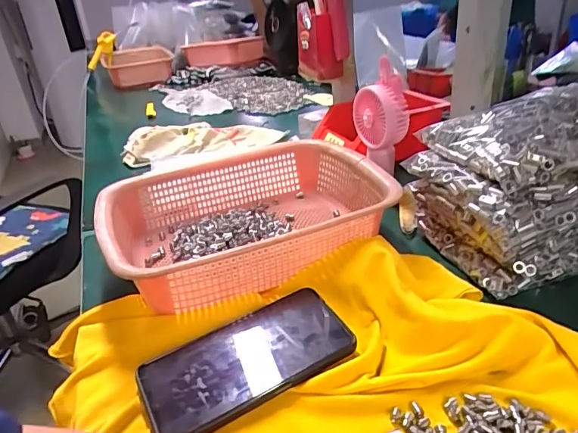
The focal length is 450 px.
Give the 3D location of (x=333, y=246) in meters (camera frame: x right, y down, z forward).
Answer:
(0.043, 0.029, 0.440)

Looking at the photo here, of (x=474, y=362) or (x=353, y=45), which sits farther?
(x=353, y=45)

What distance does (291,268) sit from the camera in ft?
1.405

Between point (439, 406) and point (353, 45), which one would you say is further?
point (353, 45)

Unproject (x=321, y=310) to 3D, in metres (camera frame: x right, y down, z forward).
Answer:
(0.027, 0.081, 0.387)

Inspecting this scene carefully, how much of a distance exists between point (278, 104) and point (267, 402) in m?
0.801

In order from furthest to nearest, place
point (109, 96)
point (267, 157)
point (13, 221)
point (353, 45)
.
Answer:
point (109, 96) > point (13, 221) > point (353, 45) > point (267, 157)

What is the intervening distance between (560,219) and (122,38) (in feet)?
5.773

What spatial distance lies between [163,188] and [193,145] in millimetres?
262

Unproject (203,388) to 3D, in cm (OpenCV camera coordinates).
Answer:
(-6.3, 12.7, 33.4)

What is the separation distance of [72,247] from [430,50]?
3.279ft

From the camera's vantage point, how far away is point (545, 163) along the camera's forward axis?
1.235 ft

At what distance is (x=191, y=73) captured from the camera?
1.387 m

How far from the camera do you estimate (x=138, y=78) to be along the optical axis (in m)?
1.430

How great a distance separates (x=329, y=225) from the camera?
1.373 feet

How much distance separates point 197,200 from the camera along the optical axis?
0.576 m

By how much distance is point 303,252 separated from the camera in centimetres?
42.4

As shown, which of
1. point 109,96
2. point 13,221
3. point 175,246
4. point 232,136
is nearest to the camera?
point 175,246

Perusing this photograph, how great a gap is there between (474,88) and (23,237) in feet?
3.975

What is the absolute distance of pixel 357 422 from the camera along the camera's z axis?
0.317 m

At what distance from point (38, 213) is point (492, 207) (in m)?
1.308

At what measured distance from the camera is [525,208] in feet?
1.225

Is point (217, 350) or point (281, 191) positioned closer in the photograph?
point (217, 350)
